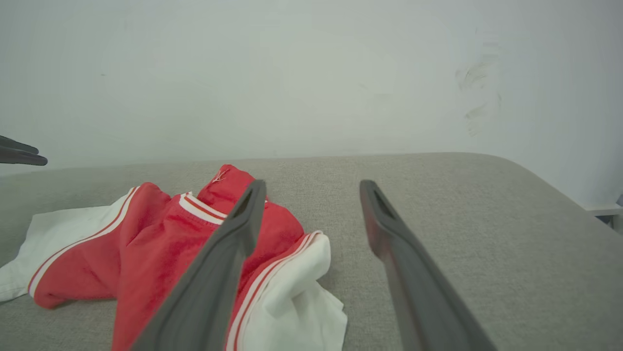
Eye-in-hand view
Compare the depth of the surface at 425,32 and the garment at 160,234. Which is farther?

the surface at 425,32

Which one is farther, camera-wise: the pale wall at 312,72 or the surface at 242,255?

the pale wall at 312,72

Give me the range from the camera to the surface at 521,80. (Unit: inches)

19.8 inches

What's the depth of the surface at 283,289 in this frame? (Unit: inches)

5.7 inches

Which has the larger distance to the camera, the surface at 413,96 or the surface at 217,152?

the surface at 217,152

